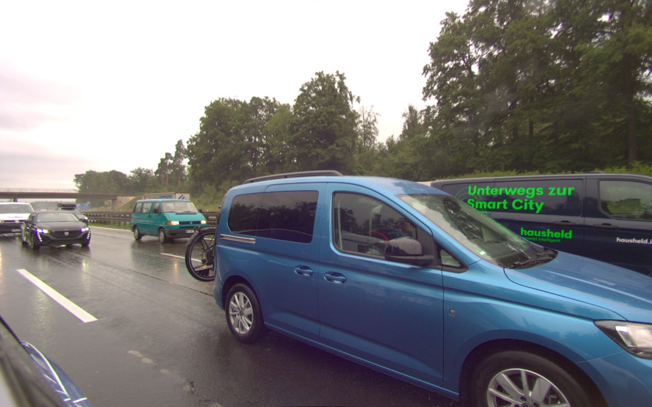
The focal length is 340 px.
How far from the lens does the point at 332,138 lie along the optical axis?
195ft

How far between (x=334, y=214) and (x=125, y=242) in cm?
1559

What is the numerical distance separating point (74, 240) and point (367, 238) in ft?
45.4

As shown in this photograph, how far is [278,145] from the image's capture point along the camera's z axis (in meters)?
65.3

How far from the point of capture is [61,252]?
12800 millimetres

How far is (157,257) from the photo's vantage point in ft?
47.7

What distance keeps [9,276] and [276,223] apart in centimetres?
813

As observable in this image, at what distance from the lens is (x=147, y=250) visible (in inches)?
593

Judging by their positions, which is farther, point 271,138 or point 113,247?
point 271,138

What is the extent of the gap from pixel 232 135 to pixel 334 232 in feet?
260

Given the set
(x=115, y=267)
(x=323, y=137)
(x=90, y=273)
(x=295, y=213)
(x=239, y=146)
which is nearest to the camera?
(x=295, y=213)

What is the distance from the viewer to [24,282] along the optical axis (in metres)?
6.97

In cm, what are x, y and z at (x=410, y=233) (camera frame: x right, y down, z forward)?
(68, 23, 257)

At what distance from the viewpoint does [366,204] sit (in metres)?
2.75

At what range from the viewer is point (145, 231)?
15197mm

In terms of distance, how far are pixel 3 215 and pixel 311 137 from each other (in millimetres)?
42534

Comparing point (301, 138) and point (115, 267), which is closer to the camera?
point (115, 267)

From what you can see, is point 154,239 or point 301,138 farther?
point 301,138

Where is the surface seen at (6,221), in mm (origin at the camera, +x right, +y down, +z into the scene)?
(-17106, 1005, 18455)

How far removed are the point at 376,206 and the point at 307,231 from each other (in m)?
0.82

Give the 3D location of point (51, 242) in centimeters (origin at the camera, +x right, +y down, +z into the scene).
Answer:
(-1011, 146, 1273)

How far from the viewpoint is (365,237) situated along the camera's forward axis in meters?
3.81

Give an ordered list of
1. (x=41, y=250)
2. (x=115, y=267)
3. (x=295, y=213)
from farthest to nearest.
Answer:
(x=41, y=250)
(x=115, y=267)
(x=295, y=213)
